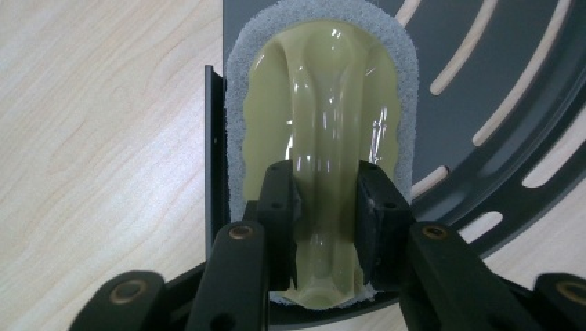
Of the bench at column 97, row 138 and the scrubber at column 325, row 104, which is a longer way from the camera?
bench
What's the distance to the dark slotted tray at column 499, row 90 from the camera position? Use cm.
17.3
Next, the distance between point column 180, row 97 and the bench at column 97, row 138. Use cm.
5.1
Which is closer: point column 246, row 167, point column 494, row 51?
point column 246, row 167
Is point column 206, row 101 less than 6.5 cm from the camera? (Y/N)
N
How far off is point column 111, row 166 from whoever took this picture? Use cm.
16.7
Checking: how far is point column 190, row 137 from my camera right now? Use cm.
16.7
